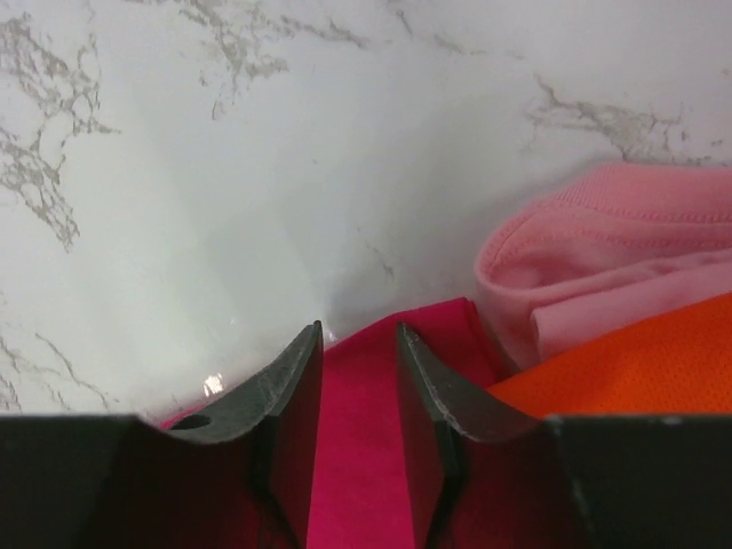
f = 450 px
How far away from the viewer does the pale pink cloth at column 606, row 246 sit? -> Approx. 125 millimetres
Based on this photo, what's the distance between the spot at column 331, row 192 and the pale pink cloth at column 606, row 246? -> Approx. 87 millimetres
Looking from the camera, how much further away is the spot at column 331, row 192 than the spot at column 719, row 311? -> Approx. 57 millimetres
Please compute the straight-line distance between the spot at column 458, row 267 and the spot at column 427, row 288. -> Approx. 13 millimetres
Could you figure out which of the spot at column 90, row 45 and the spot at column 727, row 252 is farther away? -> The spot at column 90, row 45
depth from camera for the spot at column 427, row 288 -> Approx. 150 millimetres
